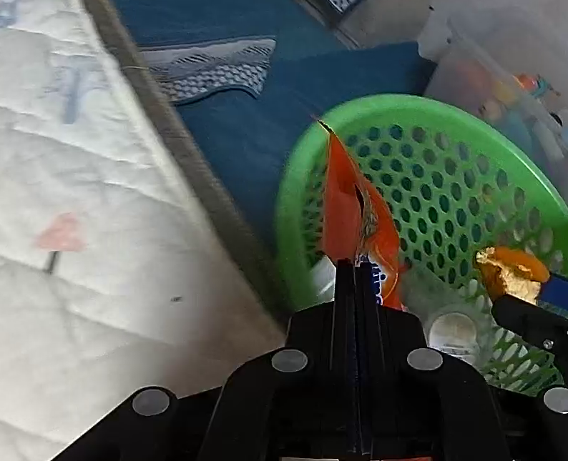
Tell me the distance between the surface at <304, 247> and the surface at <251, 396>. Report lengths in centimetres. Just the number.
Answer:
15.9
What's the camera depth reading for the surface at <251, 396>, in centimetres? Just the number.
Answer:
7.5
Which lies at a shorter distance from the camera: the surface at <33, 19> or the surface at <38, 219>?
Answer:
surface at <38, 219>
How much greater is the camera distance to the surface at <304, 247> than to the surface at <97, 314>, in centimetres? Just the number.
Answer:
3.6
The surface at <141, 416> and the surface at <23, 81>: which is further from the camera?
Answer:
surface at <23, 81>
